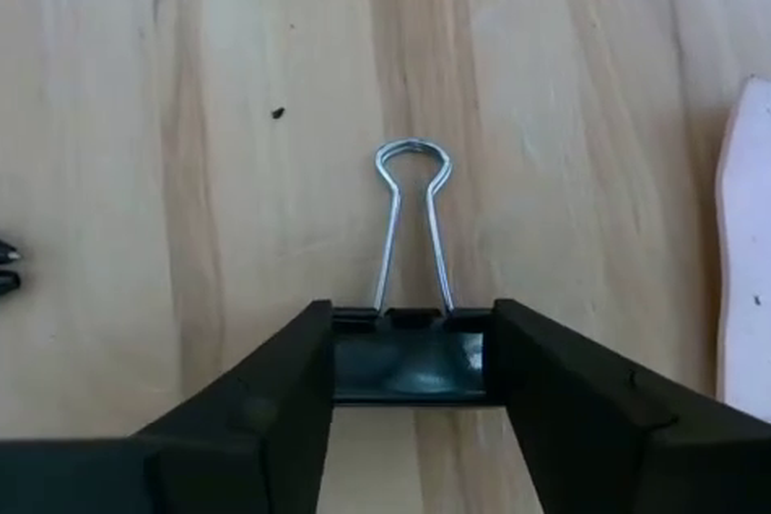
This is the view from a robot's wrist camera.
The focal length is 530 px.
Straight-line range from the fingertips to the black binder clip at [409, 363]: 1.3 cm.
